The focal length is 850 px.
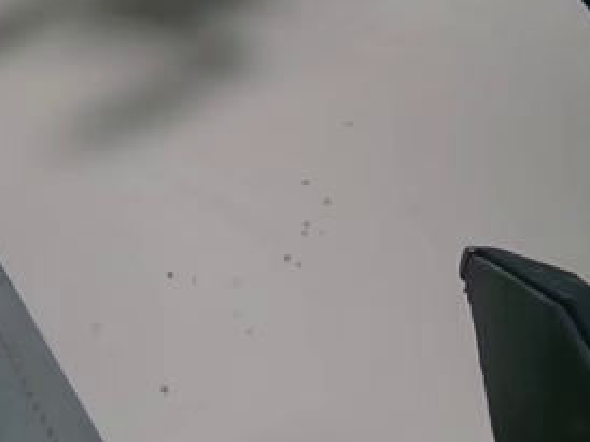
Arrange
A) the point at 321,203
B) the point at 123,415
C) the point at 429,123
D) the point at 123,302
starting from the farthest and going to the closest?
1. the point at 429,123
2. the point at 321,203
3. the point at 123,302
4. the point at 123,415

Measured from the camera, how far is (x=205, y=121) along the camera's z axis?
286 mm

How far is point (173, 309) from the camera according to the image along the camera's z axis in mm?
218

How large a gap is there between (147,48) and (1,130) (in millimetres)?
72

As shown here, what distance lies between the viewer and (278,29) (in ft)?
1.110

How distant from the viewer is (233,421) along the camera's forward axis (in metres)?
0.192

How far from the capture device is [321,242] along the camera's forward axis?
9.46 inches

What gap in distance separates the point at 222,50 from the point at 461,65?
88mm

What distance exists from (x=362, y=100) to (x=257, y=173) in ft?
0.183

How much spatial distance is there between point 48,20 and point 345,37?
0.400 feet

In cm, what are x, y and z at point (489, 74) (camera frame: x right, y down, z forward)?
(6.8, -5.2, 31.3)

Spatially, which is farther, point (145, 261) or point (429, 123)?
point (429, 123)

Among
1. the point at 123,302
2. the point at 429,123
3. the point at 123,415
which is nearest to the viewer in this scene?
the point at 123,415

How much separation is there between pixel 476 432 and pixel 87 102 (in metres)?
0.175

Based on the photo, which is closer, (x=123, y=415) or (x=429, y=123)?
(x=123, y=415)

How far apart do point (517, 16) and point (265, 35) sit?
0.326 feet

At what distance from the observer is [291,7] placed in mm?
352

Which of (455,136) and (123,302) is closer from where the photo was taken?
(123,302)

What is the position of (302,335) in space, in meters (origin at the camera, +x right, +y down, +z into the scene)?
(0.001, 0.028, 0.213)

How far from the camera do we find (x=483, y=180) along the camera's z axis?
26.4 cm

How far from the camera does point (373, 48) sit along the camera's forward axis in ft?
1.072

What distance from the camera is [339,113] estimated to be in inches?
11.50

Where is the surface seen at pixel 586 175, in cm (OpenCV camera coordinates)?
(8.6, -1.4, 26.8)
